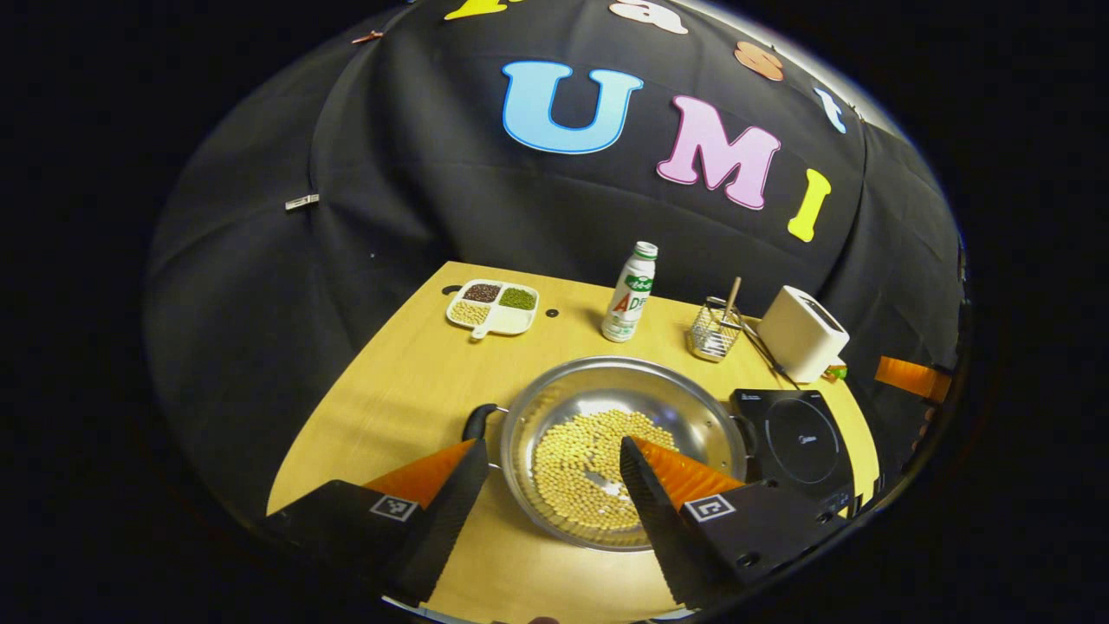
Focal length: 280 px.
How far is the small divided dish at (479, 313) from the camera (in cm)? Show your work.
Real size ≈ 17.4 cm
Edge pixels: (446, 309), (537, 309)
Size in the image = 537 − 446 = 91 px
Distance = focal length × real size ÷ size in the image = 280 × 17.4 ÷ 91 = 53.5 cm
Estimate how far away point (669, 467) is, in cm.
10.1
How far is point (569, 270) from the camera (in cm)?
78.9
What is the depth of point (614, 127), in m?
0.522
